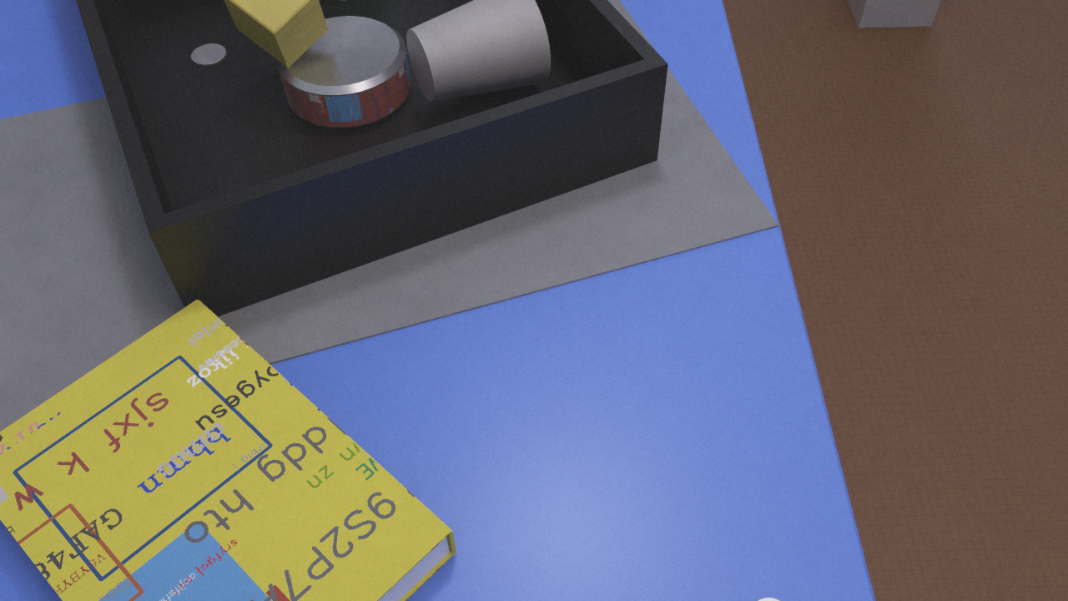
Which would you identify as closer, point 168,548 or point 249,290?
point 168,548

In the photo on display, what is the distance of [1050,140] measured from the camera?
66.36 inches

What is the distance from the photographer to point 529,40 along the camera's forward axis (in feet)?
1.98

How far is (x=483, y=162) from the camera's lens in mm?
540

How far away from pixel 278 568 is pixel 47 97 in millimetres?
427

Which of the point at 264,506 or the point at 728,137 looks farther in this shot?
the point at 728,137

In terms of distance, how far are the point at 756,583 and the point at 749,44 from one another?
1617 mm

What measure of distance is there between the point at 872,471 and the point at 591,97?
0.91 m

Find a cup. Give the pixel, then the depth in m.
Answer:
(480, 49), 0.598 m

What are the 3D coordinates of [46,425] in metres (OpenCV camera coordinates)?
(-0.237, 0.061, 0.460)

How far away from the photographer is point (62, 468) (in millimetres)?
445

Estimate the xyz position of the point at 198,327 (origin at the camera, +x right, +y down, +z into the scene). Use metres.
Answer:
(-0.176, 0.014, 0.497)

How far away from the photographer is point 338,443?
45.1 cm

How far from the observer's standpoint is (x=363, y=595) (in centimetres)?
40.3

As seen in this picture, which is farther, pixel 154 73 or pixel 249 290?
pixel 154 73

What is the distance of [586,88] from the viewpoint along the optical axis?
537 millimetres

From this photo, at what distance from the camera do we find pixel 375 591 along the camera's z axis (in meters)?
0.40

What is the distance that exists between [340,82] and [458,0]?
16.2 centimetres
